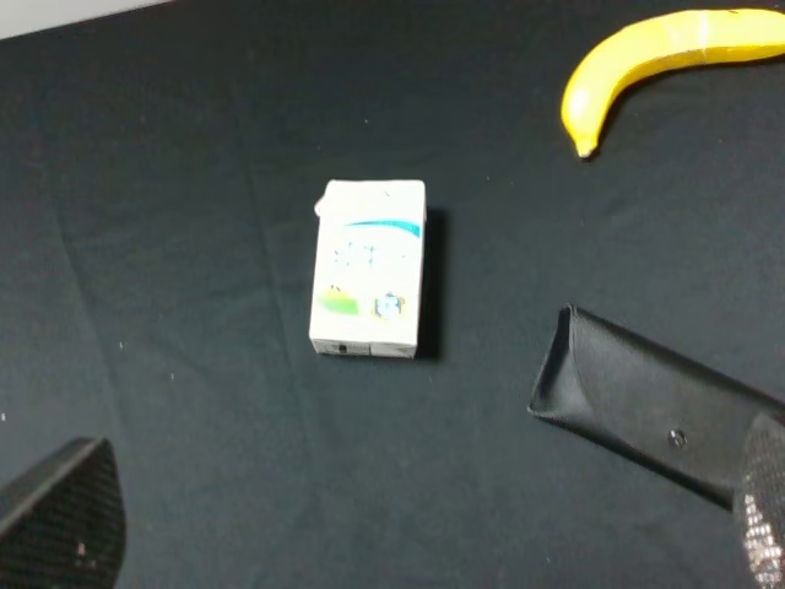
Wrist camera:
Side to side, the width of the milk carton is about 6.7 centimetres.
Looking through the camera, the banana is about 52.6 centimetres away.
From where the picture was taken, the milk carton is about 46.2 centimetres away.
